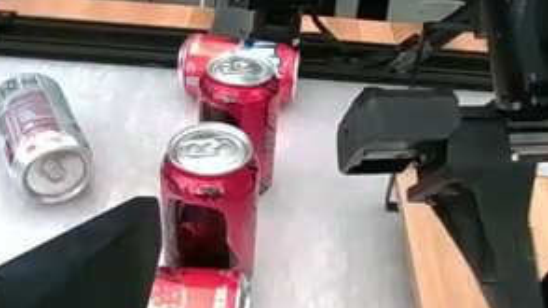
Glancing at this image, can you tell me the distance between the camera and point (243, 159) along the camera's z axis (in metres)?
0.388

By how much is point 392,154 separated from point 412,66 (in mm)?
526

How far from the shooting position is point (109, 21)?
77.2 cm

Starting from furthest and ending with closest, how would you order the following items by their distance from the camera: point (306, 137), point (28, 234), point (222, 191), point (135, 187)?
point (306, 137)
point (135, 187)
point (28, 234)
point (222, 191)

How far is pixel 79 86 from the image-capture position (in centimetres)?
66.0

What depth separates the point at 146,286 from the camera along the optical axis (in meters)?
0.102

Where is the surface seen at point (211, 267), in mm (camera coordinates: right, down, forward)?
(-42, 77, 418)

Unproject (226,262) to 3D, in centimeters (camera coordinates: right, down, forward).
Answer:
(-3.2, 7.3, 41.8)

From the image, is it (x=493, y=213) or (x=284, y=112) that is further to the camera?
(x=284, y=112)

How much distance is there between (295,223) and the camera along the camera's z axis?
0.520m

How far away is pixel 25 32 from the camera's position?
2.374 feet

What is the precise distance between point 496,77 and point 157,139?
421mm

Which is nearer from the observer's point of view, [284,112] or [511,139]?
[511,139]

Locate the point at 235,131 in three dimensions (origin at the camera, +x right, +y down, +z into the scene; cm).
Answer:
(-2.5, -1.6, 40.8)

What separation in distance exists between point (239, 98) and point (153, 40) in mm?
309

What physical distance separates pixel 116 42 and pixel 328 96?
0.262 m

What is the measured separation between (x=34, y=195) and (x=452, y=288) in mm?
331

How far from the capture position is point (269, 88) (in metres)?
0.471

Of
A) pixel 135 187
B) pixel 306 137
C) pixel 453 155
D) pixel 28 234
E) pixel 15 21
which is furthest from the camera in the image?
pixel 15 21

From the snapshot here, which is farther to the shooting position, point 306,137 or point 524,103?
point 306,137

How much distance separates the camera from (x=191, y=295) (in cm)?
37.4

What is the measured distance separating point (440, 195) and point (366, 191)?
1.124 feet

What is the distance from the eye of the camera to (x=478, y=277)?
212 millimetres
